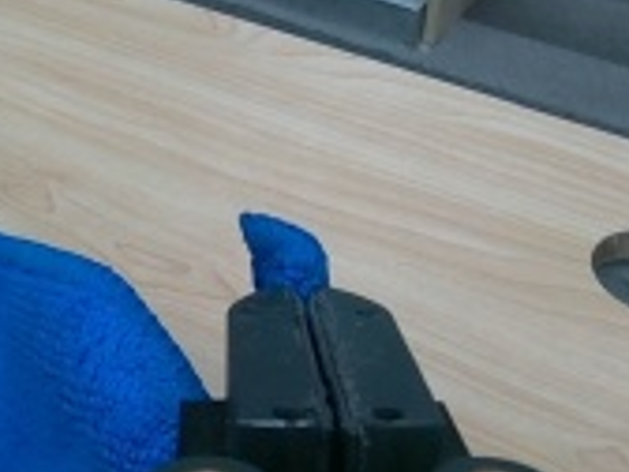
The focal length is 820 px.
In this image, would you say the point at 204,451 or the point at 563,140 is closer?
the point at 204,451

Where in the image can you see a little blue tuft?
(286,252)

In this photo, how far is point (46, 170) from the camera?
1.233 feet

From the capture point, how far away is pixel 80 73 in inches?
17.26

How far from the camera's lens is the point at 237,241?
1.133 feet

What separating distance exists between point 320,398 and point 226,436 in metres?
0.010

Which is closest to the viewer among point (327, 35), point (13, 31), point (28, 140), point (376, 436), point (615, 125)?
point (376, 436)

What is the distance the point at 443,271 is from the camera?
1.106ft

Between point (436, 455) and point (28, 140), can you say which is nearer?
point (436, 455)

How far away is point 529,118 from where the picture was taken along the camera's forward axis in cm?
41.9

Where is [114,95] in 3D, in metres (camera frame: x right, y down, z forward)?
(-0.105, -0.073, 0.423)

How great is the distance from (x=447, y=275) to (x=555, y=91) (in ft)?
4.125

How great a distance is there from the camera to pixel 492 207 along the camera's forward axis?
0.369 metres

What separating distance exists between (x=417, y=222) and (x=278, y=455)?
28.6cm

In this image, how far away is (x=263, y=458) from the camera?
7.7 cm

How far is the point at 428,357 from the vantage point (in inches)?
11.95

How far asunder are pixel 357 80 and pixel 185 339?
19.4cm

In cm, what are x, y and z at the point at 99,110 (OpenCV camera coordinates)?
(-11.1, -6.4, 41.3)
